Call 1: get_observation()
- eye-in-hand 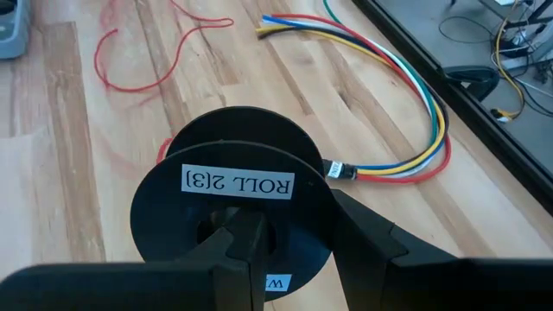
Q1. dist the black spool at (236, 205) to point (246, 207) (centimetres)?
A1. 0.5

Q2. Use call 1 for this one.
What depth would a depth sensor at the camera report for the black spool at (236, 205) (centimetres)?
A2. 9.1

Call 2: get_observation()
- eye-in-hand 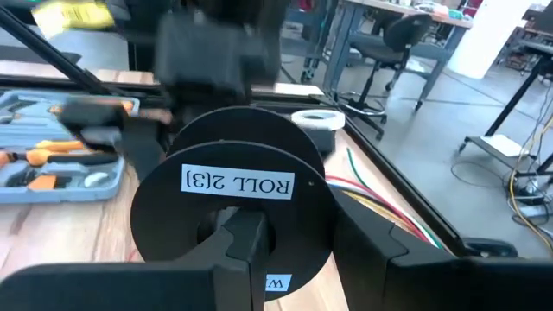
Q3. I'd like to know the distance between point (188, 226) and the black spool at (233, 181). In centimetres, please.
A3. 2.2

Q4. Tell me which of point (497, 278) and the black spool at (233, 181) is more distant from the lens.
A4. black spool at (233, 181)

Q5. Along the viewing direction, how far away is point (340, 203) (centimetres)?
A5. 9.1

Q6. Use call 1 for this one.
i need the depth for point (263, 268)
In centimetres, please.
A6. 8.1

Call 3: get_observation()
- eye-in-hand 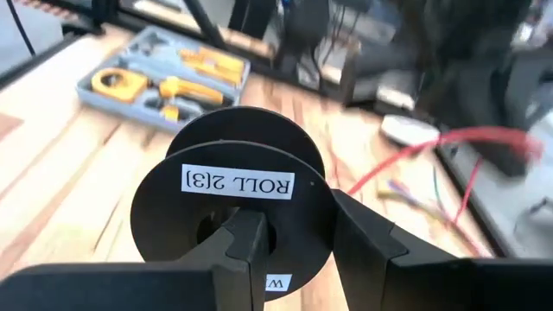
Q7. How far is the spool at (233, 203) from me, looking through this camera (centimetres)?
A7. 8.9

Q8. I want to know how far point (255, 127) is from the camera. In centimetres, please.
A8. 10.6

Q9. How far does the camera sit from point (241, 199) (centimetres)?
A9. 8.8

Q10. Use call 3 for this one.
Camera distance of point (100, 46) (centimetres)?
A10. 47.3

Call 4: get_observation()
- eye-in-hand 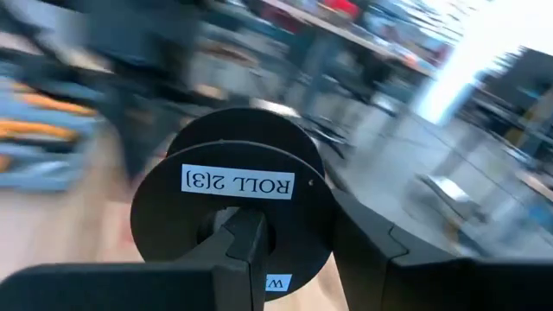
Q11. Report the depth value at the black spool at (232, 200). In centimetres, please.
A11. 8.9

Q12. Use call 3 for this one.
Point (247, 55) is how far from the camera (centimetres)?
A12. 59.8

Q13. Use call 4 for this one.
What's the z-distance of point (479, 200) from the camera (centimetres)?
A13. 279.0

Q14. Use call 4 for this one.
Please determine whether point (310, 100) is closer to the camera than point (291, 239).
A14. No

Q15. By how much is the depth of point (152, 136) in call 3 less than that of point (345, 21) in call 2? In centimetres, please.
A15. 216.0

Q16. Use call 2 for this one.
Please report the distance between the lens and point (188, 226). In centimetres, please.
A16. 9.1

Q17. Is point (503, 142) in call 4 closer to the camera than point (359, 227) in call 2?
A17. No

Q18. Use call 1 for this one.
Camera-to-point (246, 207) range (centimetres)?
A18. 8.7

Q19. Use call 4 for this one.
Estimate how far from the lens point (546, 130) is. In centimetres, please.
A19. 214.9

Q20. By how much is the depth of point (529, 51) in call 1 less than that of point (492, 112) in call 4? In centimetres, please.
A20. 33.4

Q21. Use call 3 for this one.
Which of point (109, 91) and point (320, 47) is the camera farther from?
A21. point (320, 47)

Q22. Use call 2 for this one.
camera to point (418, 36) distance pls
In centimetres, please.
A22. 213.8

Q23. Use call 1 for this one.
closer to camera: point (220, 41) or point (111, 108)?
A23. point (111, 108)

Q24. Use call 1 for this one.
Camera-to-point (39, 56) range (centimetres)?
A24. 29.4

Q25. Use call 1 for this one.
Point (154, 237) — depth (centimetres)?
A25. 9.4

